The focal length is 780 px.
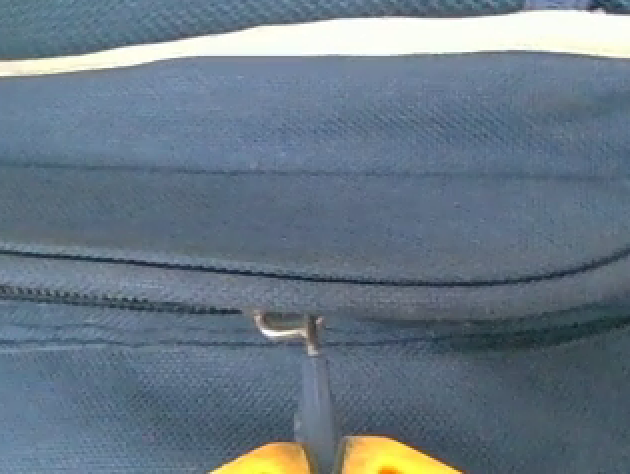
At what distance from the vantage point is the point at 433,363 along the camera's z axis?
0.12 meters

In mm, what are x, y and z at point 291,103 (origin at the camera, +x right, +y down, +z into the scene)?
(-4, -22, 128)

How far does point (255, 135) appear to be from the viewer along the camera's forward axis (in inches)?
5.13

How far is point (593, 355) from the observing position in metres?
0.12

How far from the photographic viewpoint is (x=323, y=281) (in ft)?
0.38

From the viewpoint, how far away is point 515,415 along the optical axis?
12.3 centimetres

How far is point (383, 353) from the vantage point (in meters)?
0.12

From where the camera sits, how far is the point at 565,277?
109mm

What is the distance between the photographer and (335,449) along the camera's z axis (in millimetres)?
88

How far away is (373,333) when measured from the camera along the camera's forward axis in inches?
4.92
